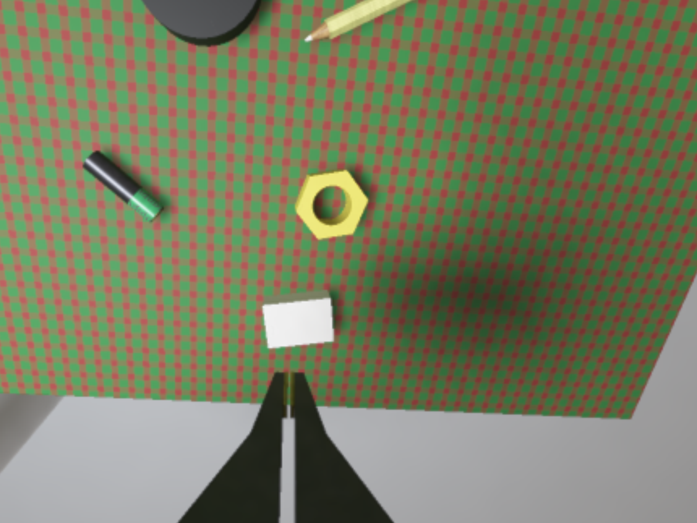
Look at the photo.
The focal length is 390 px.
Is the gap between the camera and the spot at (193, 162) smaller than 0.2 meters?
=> No
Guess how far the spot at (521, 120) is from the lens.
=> 0.271 meters
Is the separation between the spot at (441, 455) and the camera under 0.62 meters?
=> No
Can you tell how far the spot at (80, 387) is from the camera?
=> 0.262 meters
